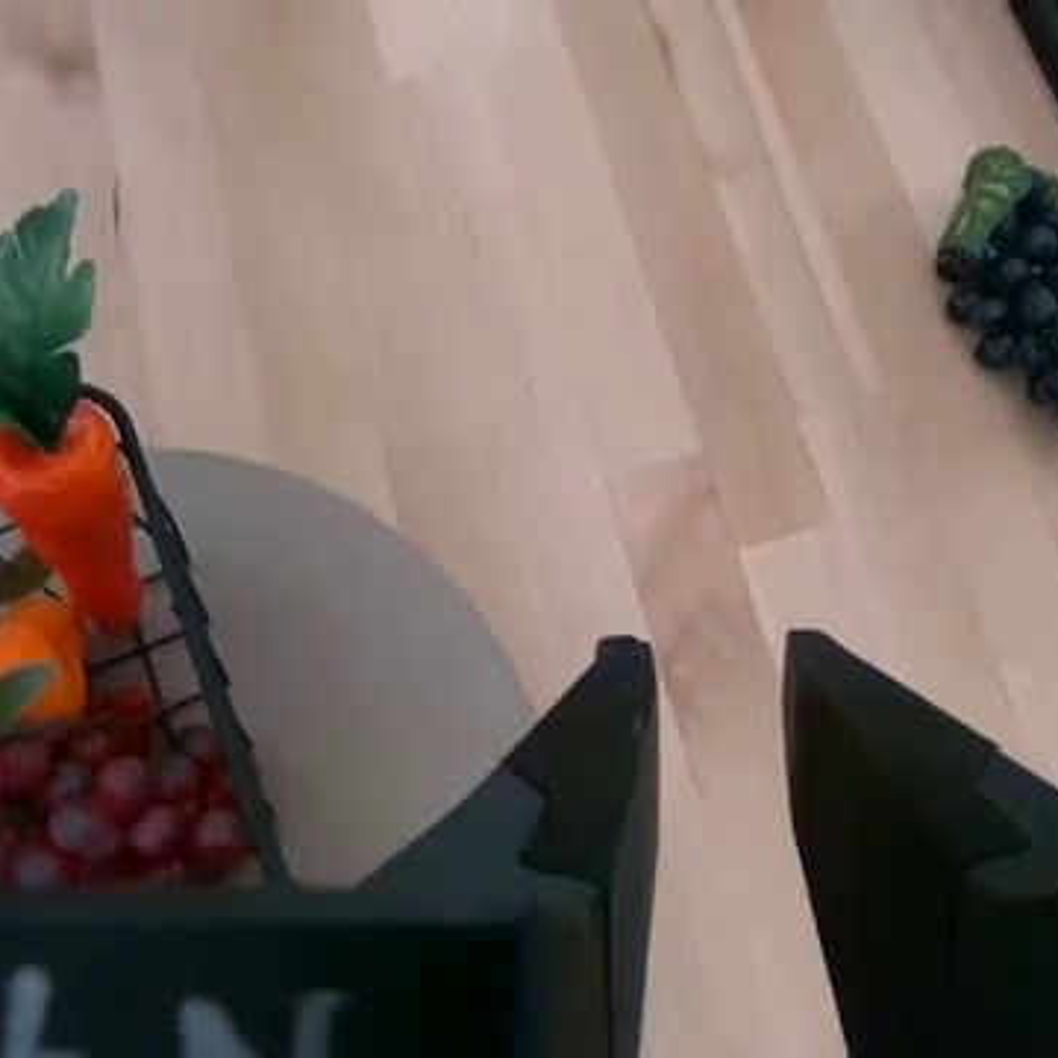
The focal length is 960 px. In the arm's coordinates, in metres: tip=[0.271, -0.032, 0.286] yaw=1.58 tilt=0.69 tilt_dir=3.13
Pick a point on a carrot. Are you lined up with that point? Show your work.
Carrot: at (66, 483)
Where the gripper would land if lowered straight down: (615, 813)
Offset right in the image ≈ -0.170 m
Offset up in the image ≈ 0.089 m
Image right, in the arm's axes = (cos(yaw), sin(yaw)) = (cos(1.58), sin(1.58)) = (-0.009, 1.000)
Image up, in the arm's axes = (-sin(yaw), cos(yaw)) = (-1.000, -0.009)
Move = offset right × image right + offset up × image up = -0.170 × (-0.009, 1.000) + 0.089 × (-1.000, -0.009) = (-0.087, -0.171) m
Goal = tip + move = (0.271, -0.032) + (-0.087, -0.171) = (0.184, -0.203) m
Length of the move = √((-0.087)² + (-0.171)²) = 0.192 m
Lined up (within 0.02 m)? 0.192 ≥ 0.02, so no
